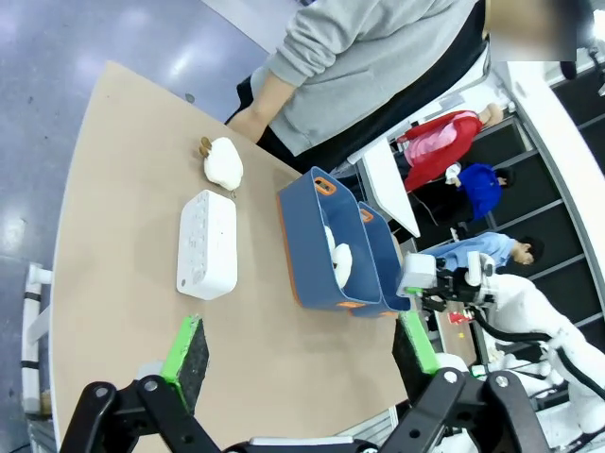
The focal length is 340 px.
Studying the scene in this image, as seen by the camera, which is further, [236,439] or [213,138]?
[213,138]

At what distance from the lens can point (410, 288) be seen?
2.588ft

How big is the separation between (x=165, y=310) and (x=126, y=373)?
0.10m

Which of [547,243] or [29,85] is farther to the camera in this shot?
[547,243]

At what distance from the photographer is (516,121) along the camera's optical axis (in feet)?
14.31

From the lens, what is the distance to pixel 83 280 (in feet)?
1.02

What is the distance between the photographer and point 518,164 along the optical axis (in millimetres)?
4184

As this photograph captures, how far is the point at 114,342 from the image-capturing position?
0.32 meters

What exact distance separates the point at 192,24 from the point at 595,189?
4.94 m

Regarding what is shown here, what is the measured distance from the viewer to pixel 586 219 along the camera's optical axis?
328.1cm

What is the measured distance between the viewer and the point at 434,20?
0.55m

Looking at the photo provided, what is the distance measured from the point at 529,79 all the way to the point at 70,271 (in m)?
6.01

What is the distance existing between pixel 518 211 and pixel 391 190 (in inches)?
132.74

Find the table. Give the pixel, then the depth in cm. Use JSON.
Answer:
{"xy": [123, 170], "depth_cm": 40.7}

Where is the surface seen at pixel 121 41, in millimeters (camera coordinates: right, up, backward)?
(-1045, 1104, -1569)

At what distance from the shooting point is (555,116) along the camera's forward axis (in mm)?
3855

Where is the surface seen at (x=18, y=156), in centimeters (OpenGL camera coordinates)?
(-106.1, 28.2, -94.1)

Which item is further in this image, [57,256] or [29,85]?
[29,85]
